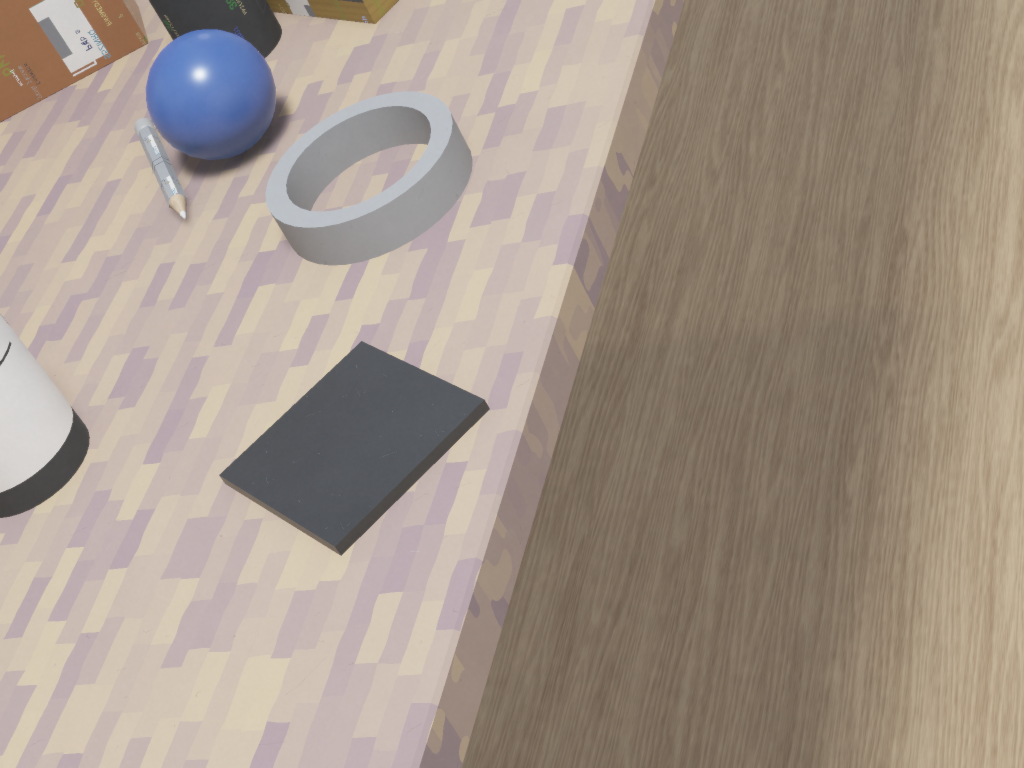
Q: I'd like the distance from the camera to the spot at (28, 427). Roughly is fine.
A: 86cm
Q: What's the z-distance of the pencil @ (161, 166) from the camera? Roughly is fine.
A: 103cm
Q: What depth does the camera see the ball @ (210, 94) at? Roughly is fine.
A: 98cm
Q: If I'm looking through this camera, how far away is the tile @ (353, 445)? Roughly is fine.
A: 81cm
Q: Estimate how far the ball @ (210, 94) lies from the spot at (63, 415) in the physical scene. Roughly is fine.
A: 20cm
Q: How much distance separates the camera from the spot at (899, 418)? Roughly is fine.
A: 197cm
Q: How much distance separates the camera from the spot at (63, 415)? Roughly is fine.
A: 88cm
